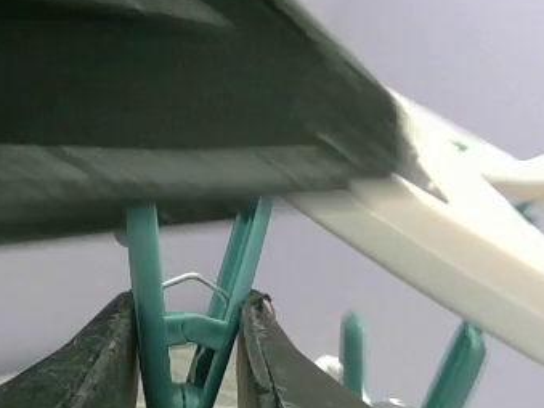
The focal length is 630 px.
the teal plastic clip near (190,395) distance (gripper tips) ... 2.4 centimeters
